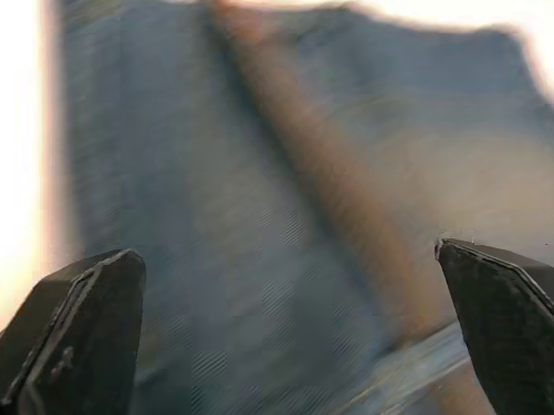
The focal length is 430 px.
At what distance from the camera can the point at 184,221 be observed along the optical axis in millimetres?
158

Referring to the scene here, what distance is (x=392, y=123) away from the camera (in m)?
0.230

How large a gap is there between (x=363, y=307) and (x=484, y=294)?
76 mm

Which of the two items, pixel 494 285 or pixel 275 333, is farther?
pixel 275 333

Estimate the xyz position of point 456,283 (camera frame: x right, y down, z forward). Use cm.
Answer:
(3.9, 1.7, 9.5)

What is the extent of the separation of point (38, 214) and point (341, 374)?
0.118 metres

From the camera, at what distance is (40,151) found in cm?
16.2

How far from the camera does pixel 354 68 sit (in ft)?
0.796

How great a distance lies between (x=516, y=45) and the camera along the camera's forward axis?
1.072 feet

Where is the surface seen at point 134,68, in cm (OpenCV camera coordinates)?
(-6.4, -6.2, 19.1)

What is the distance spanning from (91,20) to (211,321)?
155 millimetres

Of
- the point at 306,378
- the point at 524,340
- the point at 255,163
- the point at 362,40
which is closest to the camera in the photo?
the point at 524,340

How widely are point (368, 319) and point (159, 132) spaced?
0.360ft

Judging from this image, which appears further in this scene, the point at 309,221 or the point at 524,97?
the point at 524,97

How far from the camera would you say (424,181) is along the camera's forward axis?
0.214 metres

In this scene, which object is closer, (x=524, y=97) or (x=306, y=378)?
(x=306, y=378)

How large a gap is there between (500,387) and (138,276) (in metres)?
0.076

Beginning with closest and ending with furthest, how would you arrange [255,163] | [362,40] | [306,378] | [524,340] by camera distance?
[524,340] < [306,378] < [255,163] < [362,40]

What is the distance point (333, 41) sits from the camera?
250mm

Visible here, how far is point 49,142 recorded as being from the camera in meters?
0.165

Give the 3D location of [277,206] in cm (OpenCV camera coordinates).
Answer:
(0.0, 0.0, 17.3)

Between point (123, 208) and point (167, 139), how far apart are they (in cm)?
3.7

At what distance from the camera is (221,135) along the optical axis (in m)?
0.185
